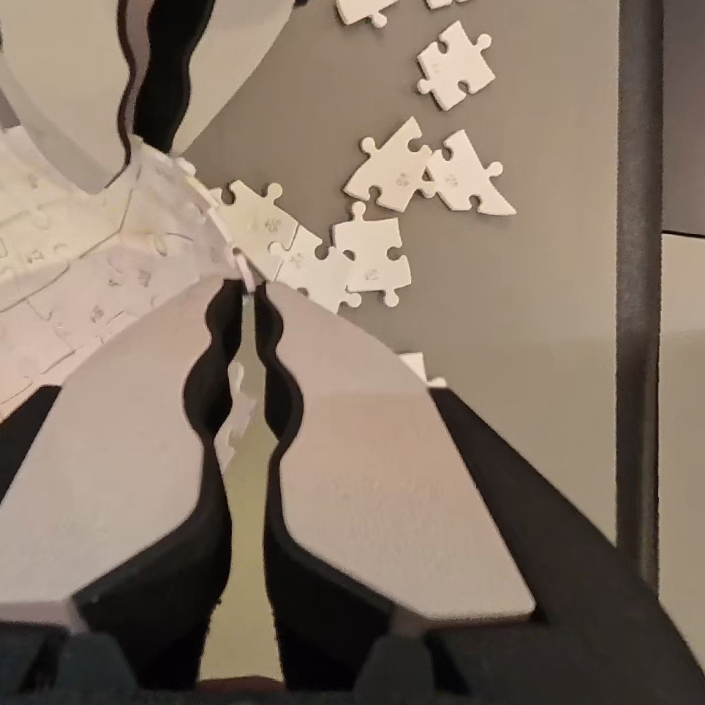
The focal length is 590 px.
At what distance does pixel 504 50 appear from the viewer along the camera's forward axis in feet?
0.86

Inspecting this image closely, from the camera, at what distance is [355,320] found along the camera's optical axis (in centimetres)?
23.1

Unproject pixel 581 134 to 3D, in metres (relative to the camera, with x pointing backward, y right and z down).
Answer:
(-0.277, 0.095, -0.096)

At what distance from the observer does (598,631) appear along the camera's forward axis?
0.07 m

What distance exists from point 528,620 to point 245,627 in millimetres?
168

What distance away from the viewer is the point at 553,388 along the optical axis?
0.27 meters

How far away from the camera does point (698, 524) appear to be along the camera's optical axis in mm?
296

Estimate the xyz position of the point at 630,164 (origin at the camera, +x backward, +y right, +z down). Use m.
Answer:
(-0.287, 0.119, -0.084)

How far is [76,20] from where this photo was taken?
9.1 cm

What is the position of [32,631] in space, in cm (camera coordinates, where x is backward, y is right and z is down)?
(-5.7, -3.3, 2.9)

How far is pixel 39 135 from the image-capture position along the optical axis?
0.361 ft

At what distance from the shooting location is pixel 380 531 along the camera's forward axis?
7.4 cm

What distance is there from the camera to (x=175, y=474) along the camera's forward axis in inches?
2.98
